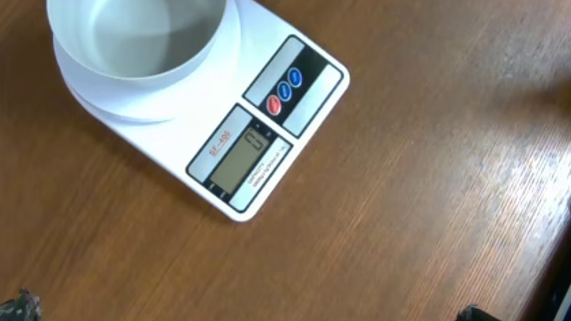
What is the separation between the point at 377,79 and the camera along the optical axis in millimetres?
383

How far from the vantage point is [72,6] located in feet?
0.990

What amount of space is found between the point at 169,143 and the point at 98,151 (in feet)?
0.215

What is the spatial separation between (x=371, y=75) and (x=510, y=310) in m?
0.217

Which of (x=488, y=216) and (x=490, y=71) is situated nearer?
(x=488, y=216)

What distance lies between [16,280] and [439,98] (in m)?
0.370

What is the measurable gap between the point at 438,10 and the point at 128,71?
0.273 meters

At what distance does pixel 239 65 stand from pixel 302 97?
0.181 ft

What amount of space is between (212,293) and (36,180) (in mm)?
167

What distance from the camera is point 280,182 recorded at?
0.354 meters

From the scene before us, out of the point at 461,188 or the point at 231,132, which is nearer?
the point at 231,132

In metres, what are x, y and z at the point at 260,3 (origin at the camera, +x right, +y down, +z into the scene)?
(-0.023, -0.137, 0.389)

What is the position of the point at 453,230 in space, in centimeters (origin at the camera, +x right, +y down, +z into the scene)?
(13.3, 5.6, 36.0)

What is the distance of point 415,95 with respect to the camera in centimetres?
38.3

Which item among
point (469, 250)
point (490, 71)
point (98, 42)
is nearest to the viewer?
point (98, 42)

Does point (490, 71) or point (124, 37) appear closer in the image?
point (124, 37)

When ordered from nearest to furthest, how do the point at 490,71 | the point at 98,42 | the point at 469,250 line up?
the point at 98,42, the point at 469,250, the point at 490,71

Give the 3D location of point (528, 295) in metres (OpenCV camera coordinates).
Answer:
(0.189, 0.106, 0.354)

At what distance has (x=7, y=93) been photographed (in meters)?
0.351

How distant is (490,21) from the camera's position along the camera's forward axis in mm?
406

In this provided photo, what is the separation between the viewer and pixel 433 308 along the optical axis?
0.344m

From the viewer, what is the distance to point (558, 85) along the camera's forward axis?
1.306ft

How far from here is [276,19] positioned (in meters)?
0.362
